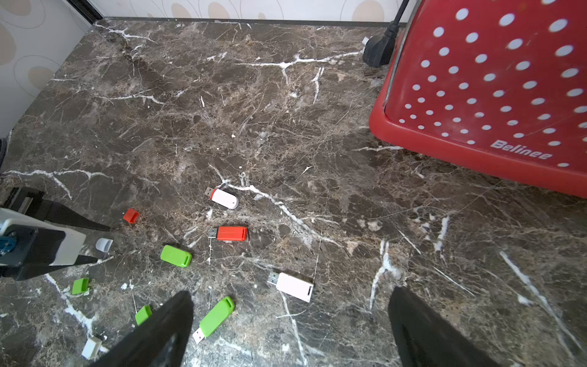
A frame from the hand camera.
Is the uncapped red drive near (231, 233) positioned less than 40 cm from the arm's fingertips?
yes
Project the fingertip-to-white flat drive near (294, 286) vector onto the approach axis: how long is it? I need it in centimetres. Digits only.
10
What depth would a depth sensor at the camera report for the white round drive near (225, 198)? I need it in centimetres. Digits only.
29
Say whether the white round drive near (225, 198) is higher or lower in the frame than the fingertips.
higher
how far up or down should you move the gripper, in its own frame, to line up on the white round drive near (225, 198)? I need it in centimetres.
down by 6
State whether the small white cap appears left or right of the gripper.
left
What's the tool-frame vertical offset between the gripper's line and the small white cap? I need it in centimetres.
down by 20
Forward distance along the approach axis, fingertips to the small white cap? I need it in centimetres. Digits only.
8
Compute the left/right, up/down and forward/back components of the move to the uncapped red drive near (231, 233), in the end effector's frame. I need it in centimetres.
left by 8 / down by 9 / forward by 15
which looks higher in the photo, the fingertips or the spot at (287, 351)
the fingertips
